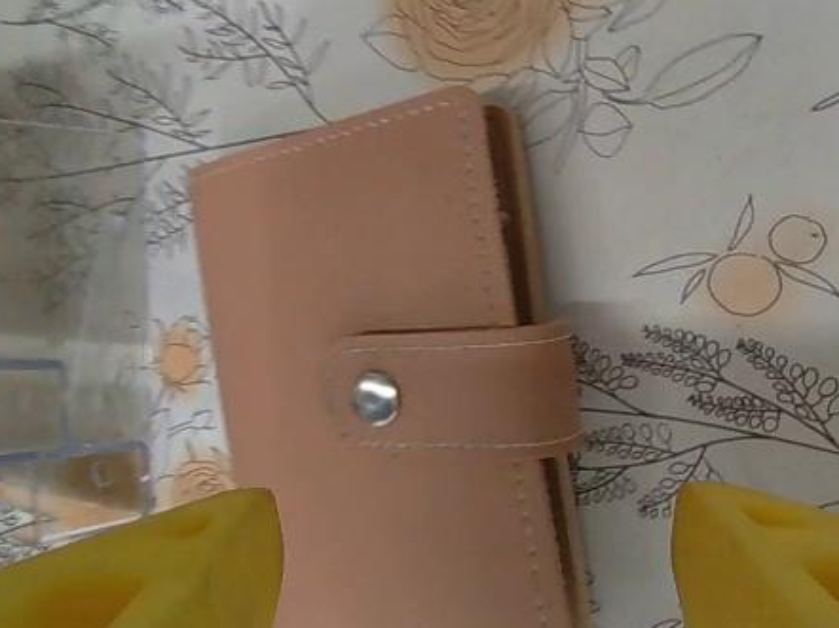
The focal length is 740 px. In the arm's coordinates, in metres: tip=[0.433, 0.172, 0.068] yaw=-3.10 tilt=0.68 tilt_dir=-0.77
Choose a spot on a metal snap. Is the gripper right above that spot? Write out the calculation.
Metal snap: pixel (374, 395)
Going straight down, the gripper lands at: (574, 457)
Gap right in the picture ≈ -0.033 m
Gap up in the picture ≈ 0.010 m
Picture right, in the arm's axes = (cos(yaw), sin(yaw)) = (cos(-3.10), sin(-3.10)) = (-0.999, -0.042)
Picture up, in the arm's axes = (-sin(yaw), cos(yaw)) = (0.042, -0.999)
Move = gap right * picture right + gap up * picture up = -0.033 * (-0.999, -0.042) + 0.010 * (0.042, -0.999) = (0.033, -0.009) m
New position = tip + move = (0.433, 0.172) + (0.033, -0.009) = (0.466, 0.163) m
Distance to move = sqrt(0.033^2 + (-0.009)^2) = 0.034 m
Lined up (within 0.02 m)? 0.034 >= 0.02, so no
